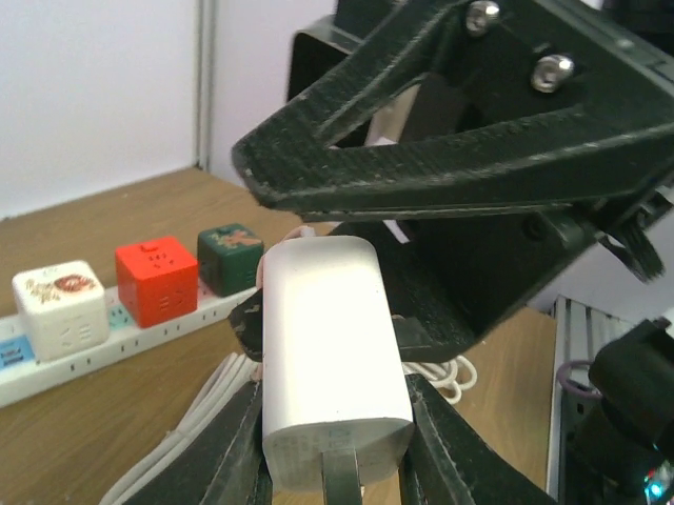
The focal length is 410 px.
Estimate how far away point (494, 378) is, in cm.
47.0
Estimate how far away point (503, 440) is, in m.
0.40
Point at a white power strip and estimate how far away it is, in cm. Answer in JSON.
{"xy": [24, 378], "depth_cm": 32.7}
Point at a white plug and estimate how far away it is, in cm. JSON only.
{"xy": [335, 395], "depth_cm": 7.5}
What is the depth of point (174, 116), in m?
0.77
